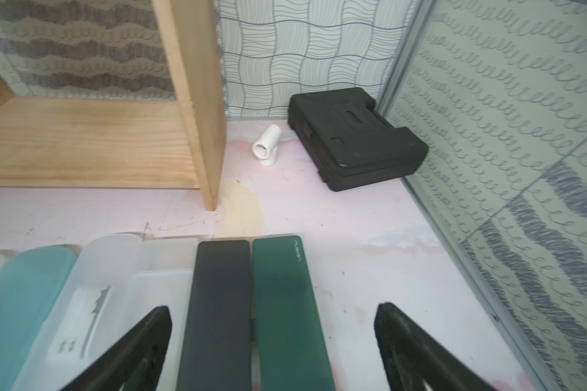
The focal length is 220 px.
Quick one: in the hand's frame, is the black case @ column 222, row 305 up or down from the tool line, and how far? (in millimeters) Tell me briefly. You'd move 123 mm down.
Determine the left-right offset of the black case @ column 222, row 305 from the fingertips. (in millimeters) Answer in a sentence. To be in line with the black case @ column 222, row 305, the fingertips should slide 55 mm to the left.
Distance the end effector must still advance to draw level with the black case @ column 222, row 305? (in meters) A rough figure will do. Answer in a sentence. Measured along the approach axis, the fingertips are short of the black case @ column 222, row 305 by 0.10 m.
